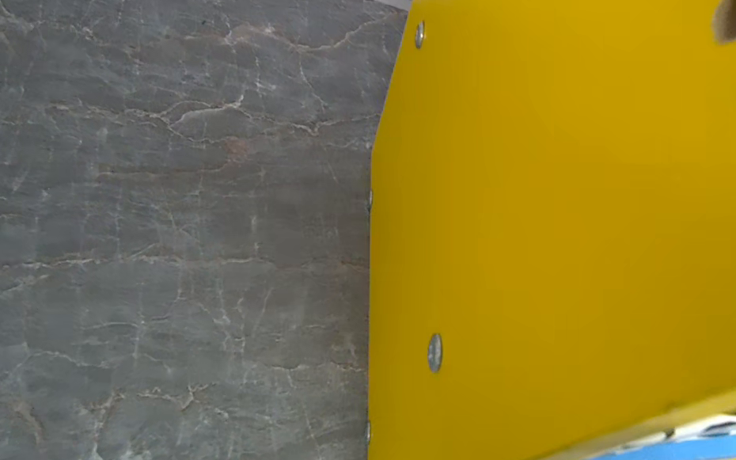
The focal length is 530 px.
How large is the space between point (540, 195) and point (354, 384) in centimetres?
21.9

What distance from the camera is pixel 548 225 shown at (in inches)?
3.79

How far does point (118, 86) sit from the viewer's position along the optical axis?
0.36 metres

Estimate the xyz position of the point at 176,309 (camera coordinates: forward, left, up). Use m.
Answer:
(0.307, 0.090, -0.037)

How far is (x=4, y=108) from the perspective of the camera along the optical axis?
13.49 inches

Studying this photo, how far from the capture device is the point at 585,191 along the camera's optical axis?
83 mm

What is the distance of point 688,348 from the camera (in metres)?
0.06

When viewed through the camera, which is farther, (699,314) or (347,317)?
(347,317)

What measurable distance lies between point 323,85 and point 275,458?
21.9 cm

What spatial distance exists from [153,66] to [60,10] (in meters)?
0.06

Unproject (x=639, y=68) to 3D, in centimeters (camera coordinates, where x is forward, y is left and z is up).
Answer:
(7.0, -3.9, 2.2)

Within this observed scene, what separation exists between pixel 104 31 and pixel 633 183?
0.38m

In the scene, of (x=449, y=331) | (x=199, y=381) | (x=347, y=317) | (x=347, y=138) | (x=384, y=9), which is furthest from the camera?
(x=384, y=9)

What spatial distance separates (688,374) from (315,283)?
0.27m

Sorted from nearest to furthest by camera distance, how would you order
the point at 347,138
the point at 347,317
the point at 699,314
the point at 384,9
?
the point at 699,314 < the point at 347,317 < the point at 347,138 < the point at 384,9

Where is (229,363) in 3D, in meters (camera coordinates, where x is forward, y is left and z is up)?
(0.298, 0.063, -0.062)

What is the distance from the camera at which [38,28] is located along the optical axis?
36.8cm

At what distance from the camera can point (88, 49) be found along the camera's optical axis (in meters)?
0.37

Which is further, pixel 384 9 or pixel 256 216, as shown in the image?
pixel 384 9

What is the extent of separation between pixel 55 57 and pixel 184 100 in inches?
2.74

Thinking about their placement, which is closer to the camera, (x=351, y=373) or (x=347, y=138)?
(x=351, y=373)

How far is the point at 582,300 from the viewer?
0.269 feet

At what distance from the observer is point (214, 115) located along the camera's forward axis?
360 mm
